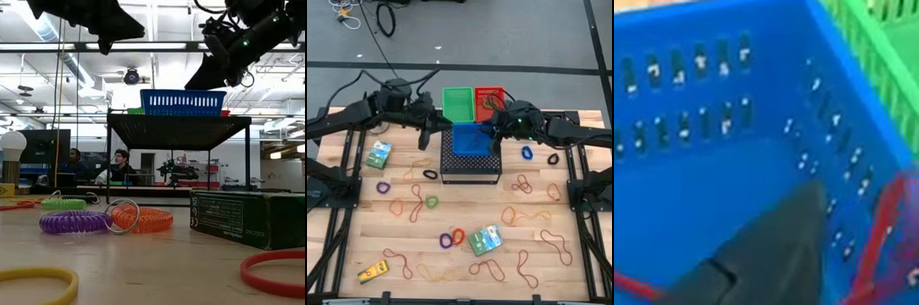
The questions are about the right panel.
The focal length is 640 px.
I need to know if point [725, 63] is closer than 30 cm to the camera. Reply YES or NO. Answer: YES.
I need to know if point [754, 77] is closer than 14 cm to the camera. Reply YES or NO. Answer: NO.
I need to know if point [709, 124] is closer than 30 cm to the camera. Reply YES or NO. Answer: YES.
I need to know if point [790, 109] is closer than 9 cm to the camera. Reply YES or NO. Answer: NO.
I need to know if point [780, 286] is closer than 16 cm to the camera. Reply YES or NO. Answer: YES.
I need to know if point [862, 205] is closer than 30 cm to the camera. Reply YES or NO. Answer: YES.
